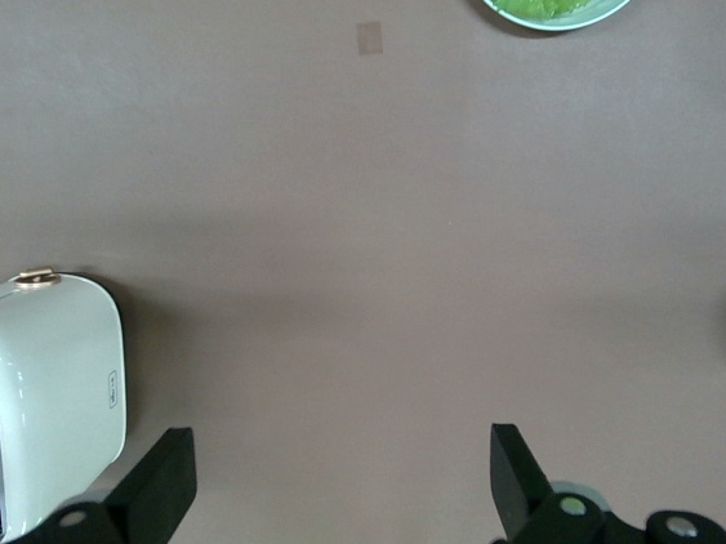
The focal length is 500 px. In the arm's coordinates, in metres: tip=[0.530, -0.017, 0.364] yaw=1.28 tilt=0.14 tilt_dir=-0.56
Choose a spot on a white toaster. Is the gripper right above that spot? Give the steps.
White toaster: at (41, 337)
Where the gripper would land: (379, 227)
Gap right in the image ≈ -0.296 m
Gap up in the image ≈ -0.072 m
Image right, in the arm's axes = (cos(yaw), sin(yaw)) = (cos(1.28), sin(1.28)) = (0.287, 0.958)
Image up, in the arm's axes = (-sin(yaw), cos(yaw)) = (-0.958, 0.287)
Move = gap right × image right + gap up × image up = -0.296 × (0.287, 0.958) + (-0.072) × (-0.958, 0.287) = (-0.016, -0.304) m
Goal = tip + move = (0.530, -0.017) + (-0.016, -0.304) = (0.514, -0.321) m
Length of the move = √((-0.016)² + (-0.304)²) = 0.304 m
Lined up (within 0.02 m)? 0.304 ≥ 0.02, so no
